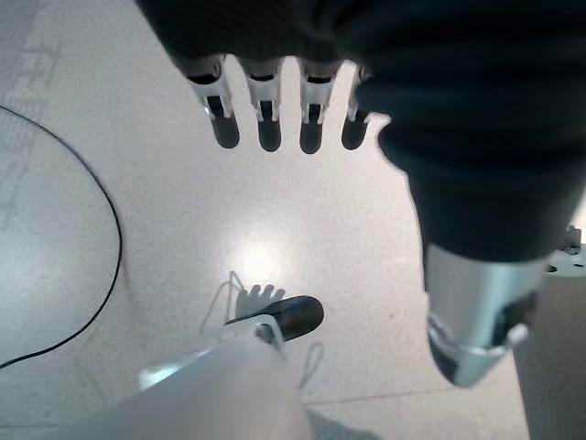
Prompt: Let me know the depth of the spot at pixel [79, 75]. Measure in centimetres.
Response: I'd estimate 64.8 centimetres.

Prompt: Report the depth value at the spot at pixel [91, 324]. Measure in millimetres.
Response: The spot at pixel [91, 324] sits about 499 millimetres away.

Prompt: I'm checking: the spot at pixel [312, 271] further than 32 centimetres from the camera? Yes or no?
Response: yes

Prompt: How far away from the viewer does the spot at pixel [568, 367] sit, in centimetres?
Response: It's about 61.0 centimetres away.

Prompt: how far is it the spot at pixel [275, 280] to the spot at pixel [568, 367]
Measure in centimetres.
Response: I get 66.3 centimetres.

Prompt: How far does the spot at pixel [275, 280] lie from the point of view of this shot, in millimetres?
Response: Looks like 567 millimetres.

